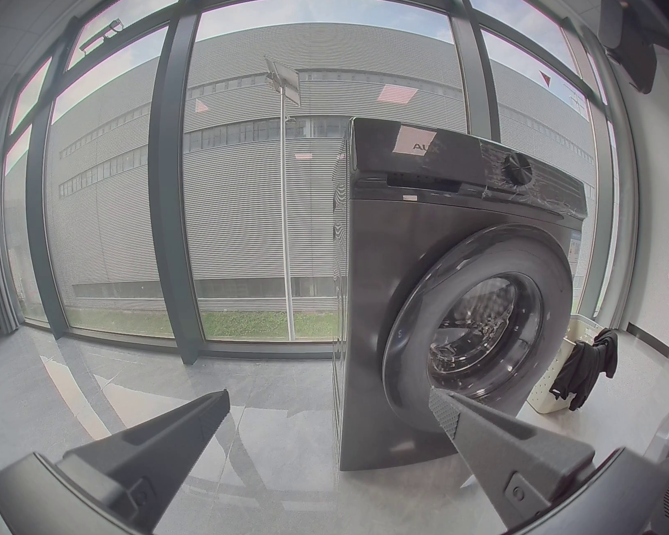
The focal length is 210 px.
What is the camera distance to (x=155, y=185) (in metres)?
0.70

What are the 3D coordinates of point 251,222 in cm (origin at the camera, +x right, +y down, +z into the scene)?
(-37.2, -21.0, 92.2)

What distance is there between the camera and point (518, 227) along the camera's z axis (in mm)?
302

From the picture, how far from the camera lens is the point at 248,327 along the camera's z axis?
103.5 centimetres

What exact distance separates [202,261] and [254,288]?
0.30 m

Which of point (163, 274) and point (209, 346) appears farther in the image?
point (209, 346)

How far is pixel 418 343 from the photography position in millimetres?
321

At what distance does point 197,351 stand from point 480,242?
4.105ft

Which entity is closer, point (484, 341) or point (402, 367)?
point (402, 367)

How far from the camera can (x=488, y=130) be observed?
75.0 cm

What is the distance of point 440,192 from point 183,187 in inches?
42.17

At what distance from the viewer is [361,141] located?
27.2 cm

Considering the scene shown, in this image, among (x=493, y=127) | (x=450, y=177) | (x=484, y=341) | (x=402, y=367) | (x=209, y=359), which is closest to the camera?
(x=450, y=177)

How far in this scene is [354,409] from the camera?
1.251ft

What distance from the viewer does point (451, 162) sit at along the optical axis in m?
0.28

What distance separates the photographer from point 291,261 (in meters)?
0.97

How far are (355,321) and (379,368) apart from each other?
0.11 metres

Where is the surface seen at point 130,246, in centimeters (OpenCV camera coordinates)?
(-110.4, -14.1, 87.7)

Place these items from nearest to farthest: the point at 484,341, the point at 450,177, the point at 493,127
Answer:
the point at 450,177, the point at 484,341, the point at 493,127

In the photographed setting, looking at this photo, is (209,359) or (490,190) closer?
(490,190)

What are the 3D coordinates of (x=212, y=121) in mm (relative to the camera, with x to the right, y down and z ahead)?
(-554, -693, 799)

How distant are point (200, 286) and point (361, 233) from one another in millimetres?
989

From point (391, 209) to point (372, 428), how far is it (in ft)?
1.50
